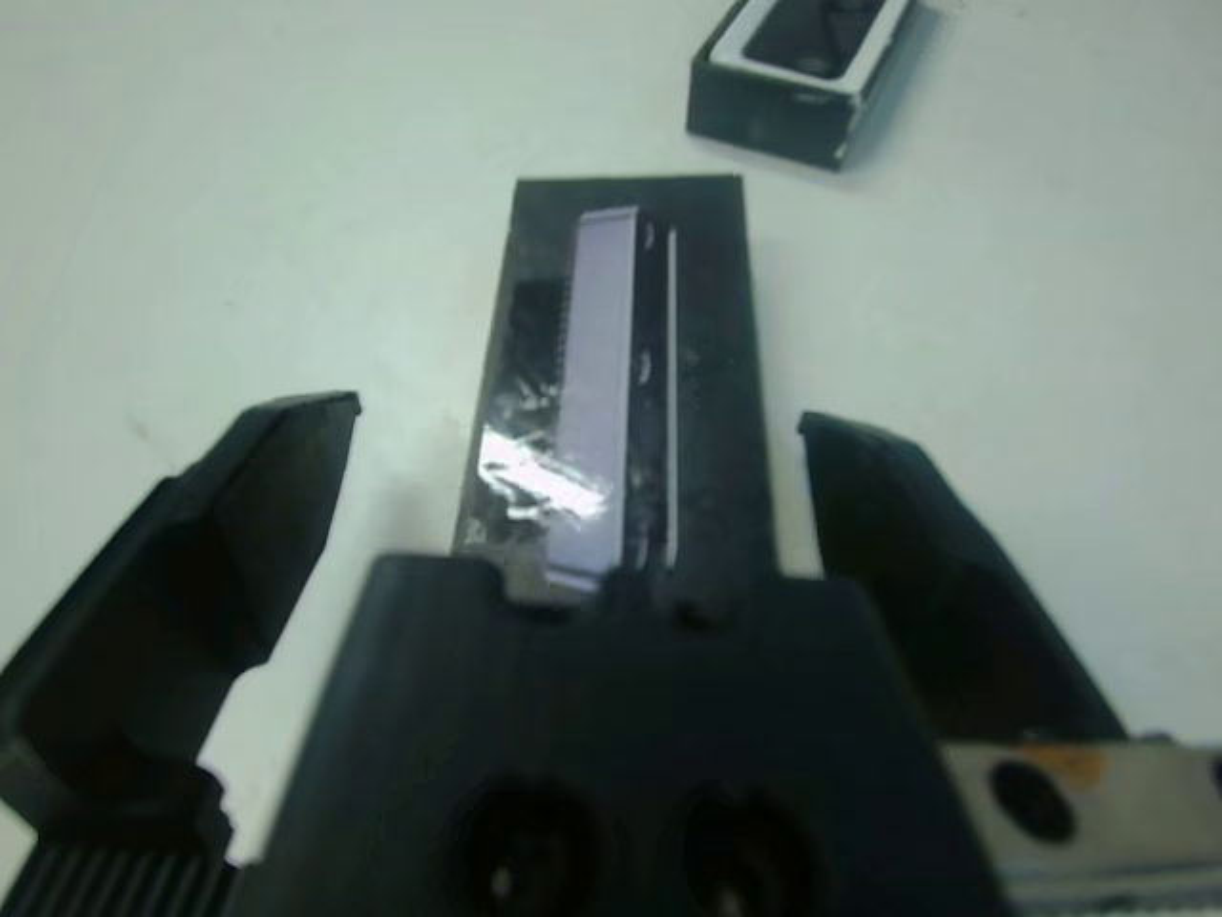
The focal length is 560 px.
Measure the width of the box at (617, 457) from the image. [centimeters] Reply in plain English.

In reality, the box at (617, 457) is 5.2 cm wide.

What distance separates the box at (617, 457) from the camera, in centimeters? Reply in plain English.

Looking through the camera, the box at (617, 457) is about 9.8 cm away.

